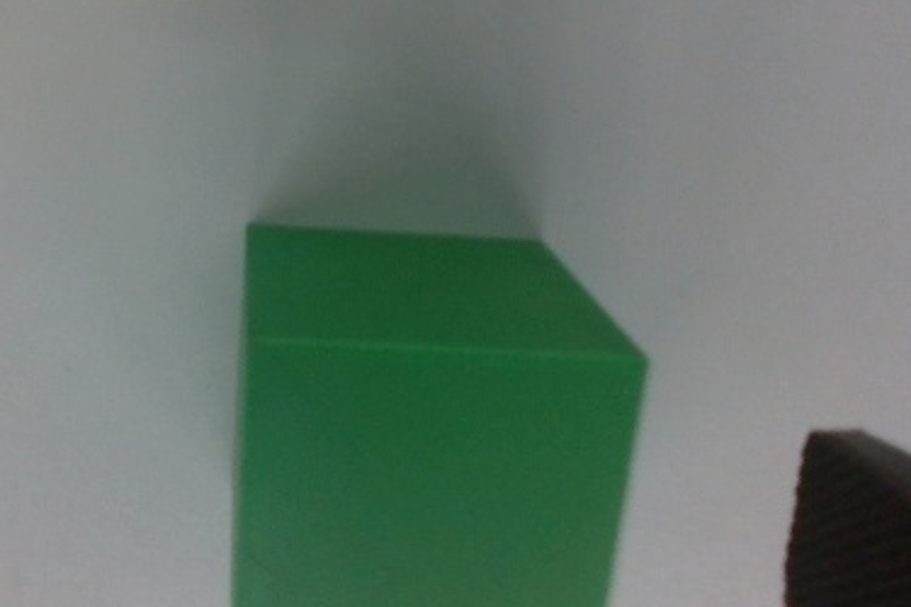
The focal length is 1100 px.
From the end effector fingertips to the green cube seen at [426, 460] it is 0.02 m.
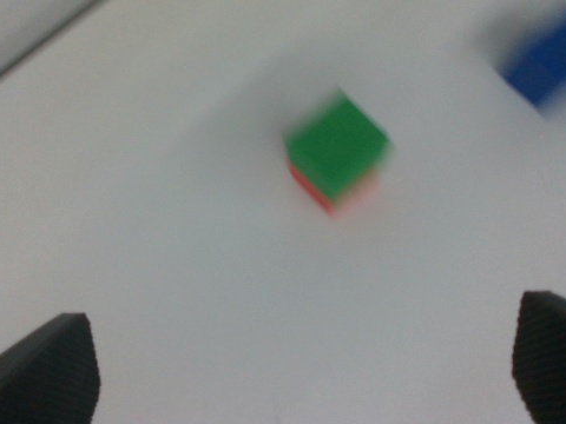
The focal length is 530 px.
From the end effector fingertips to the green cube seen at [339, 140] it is 0.23 m.
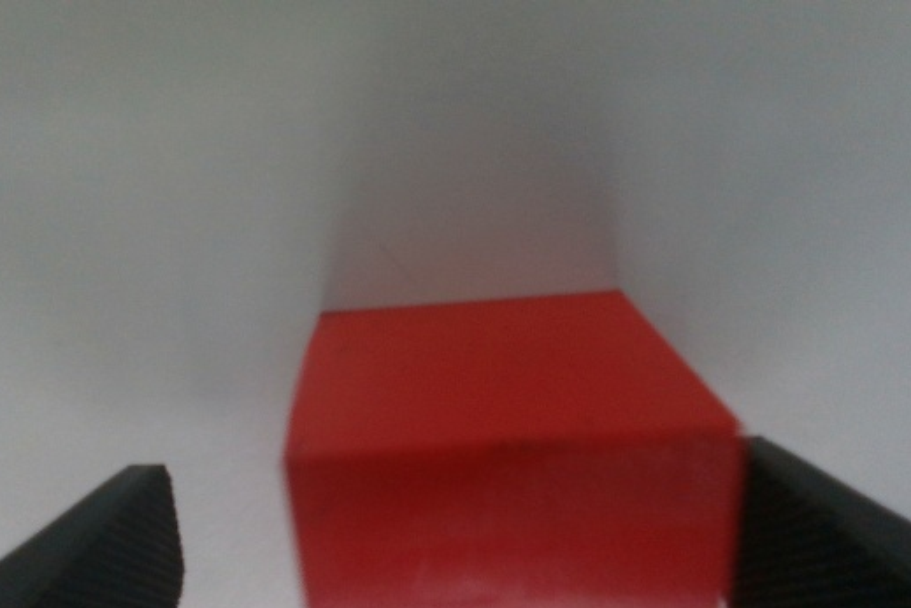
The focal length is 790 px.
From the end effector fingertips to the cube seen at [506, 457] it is 0.03 m.
